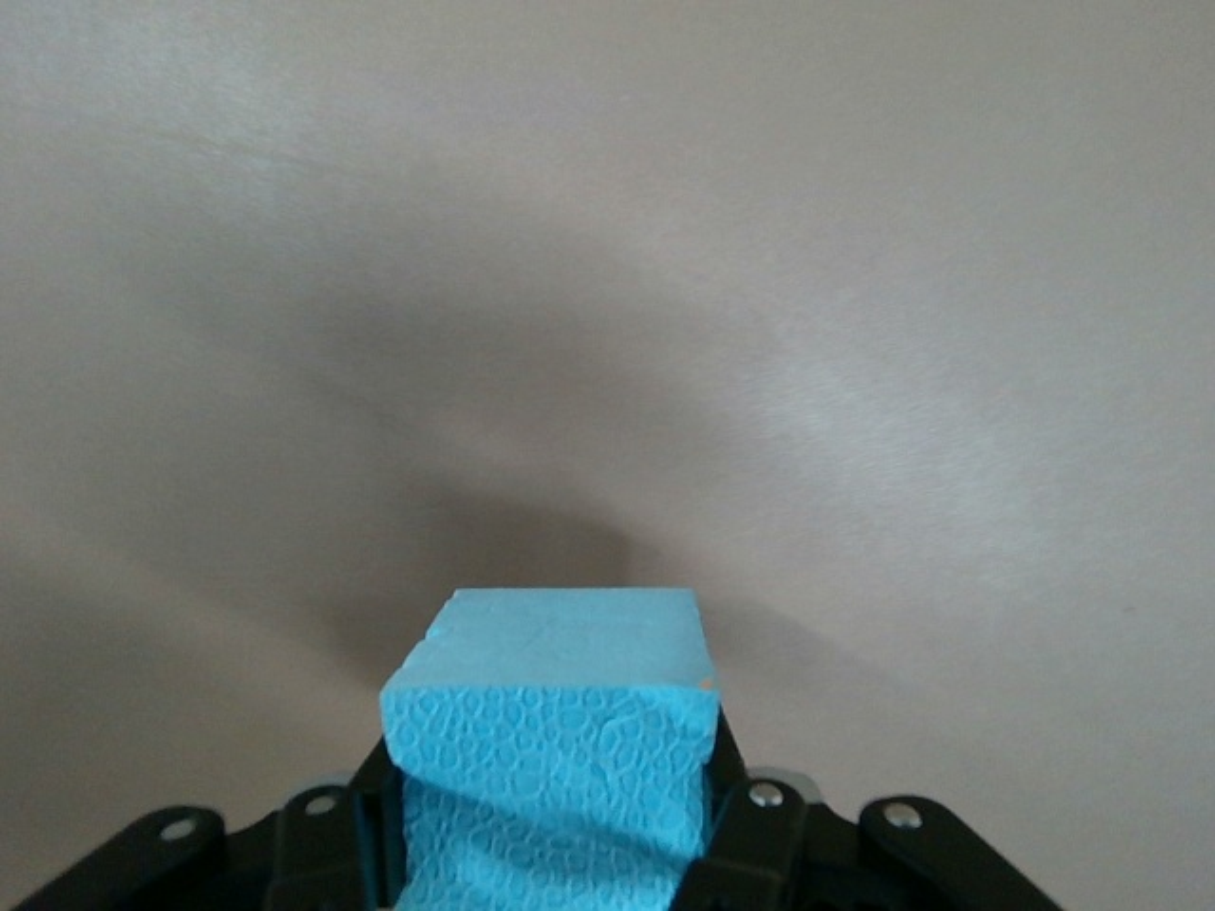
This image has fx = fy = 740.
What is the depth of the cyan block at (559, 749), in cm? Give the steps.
Physical size ≈ 5.5 cm
Edge pixels: (390, 749), (710, 749)
Apparent size = 710 - 390 = 320 px
Depth = focal length * physical size / apparent size = 740 * 5.5 / 320 = 12.7 cm
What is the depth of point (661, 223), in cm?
20.4
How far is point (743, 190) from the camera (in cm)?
20.2
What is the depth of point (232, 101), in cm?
20.8
